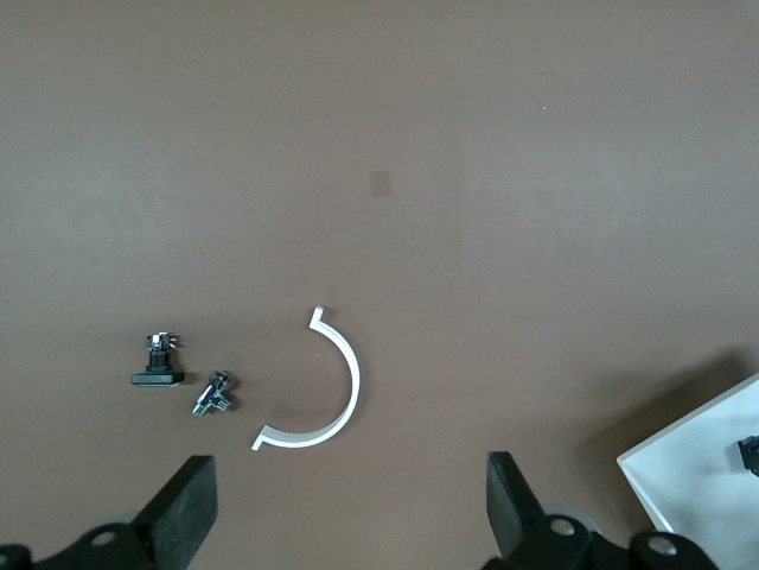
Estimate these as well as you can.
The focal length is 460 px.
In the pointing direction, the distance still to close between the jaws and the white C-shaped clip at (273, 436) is 15 in.
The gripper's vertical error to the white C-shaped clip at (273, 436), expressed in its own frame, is 6 in down.
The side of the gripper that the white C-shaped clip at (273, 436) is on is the left.
